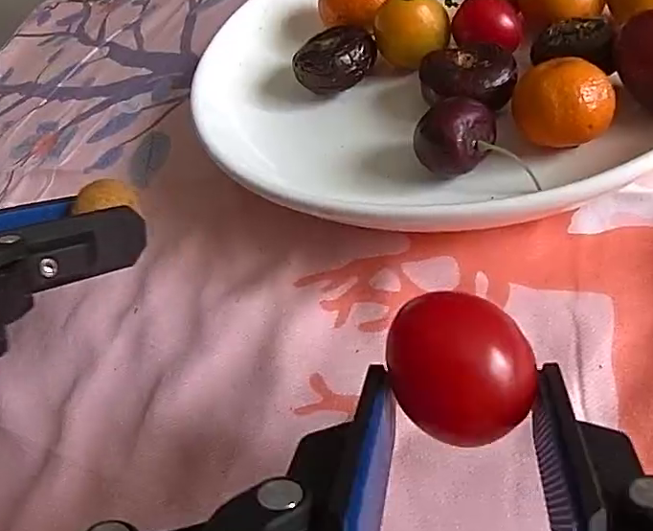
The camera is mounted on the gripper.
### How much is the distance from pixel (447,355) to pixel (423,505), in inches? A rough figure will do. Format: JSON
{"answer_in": 3}

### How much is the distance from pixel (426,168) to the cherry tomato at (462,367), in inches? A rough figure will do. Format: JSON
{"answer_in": 5}

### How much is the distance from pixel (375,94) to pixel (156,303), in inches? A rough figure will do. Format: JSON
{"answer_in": 5}

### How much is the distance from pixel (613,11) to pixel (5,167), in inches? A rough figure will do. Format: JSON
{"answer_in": 15}

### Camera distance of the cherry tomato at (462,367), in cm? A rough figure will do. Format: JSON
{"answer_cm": 10}

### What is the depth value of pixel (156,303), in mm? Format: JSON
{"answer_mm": 234}

